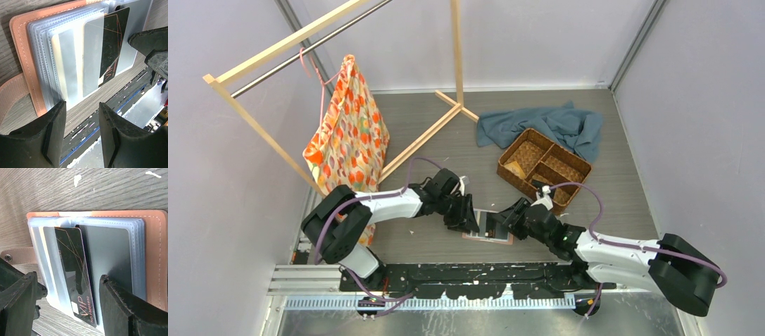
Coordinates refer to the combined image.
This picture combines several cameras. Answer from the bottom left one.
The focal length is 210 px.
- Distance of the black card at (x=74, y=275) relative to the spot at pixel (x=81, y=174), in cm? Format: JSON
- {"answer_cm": 7.9}
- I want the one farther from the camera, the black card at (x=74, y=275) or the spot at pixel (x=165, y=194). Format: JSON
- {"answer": "black card at (x=74, y=275)"}
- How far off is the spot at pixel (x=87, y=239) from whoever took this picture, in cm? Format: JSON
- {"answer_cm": 15.2}
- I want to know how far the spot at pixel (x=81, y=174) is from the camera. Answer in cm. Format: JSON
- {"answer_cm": 15.7}
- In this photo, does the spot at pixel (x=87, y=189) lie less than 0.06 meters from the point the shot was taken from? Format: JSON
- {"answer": false}
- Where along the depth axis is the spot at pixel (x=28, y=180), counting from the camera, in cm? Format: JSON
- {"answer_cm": 21.9}
